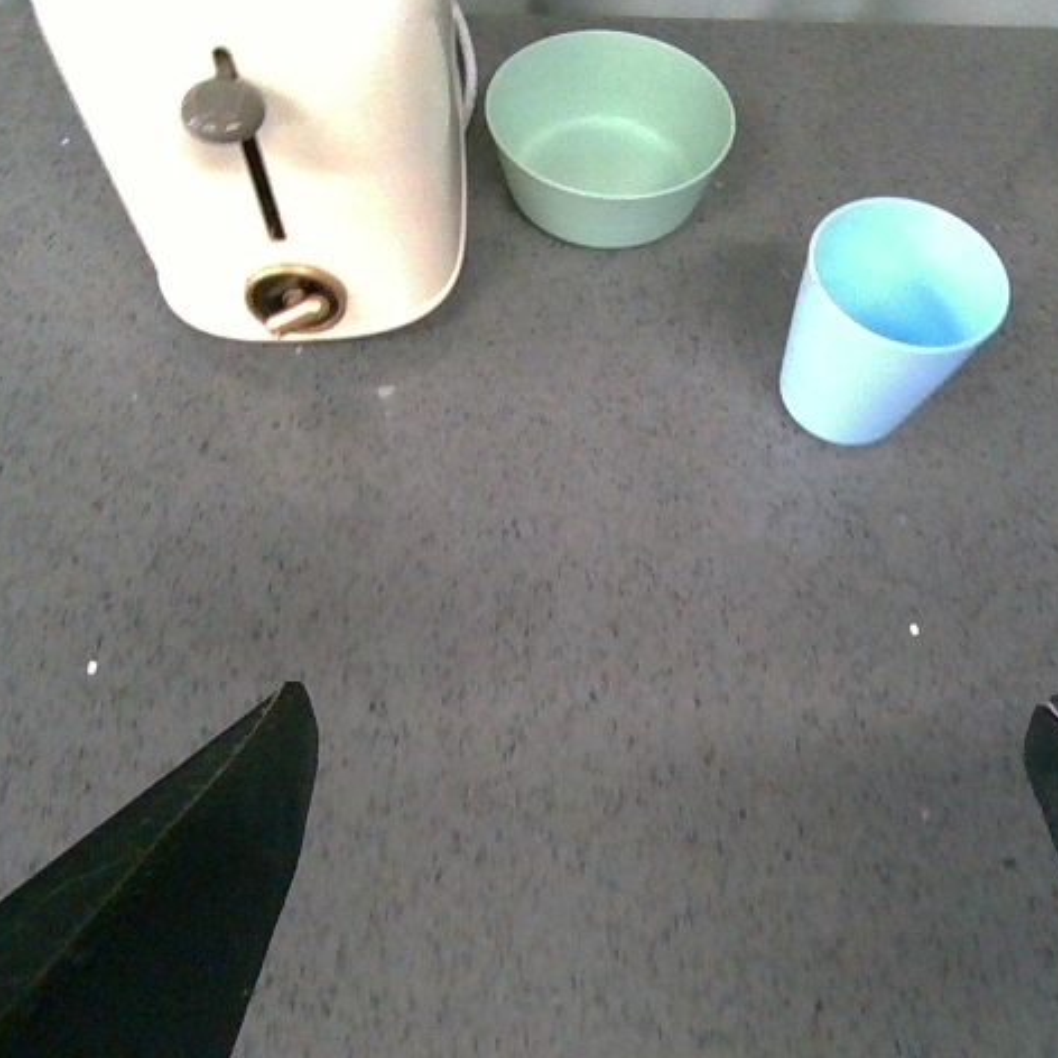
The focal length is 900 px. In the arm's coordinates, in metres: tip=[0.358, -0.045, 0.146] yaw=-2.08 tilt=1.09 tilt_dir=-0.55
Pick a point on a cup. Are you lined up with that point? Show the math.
Cup: at (906, 285)
Going straight down, the gripper lands at: (537, 965)
Offset right in the image ≈ 0.138 m
Offset up in the image ≈ 0.253 m
Image right, in the arm's axes = (cos(yaw), sin(yaw)) = (cos(-2.08), sin(-2.08)) = (-0.487, -0.873)
Image up, in the arm's axes = (-sin(yaw), cos(yaw)) = (0.873, -0.487)
Move = offset right * image right + offset up * image up = 0.138 * (-0.487, -0.873) + 0.253 * (0.873, -0.487) = (0.154, -0.244) m
New position = tip + move = (0.358, -0.045) + (0.154, -0.244) = (0.512, -0.289) m
Distance to move = sqrt(0.154^2 + (-0.244)^2) = 0.289 m
Lined up (within 0.02 m)? 0.289 >= 0.02, so no
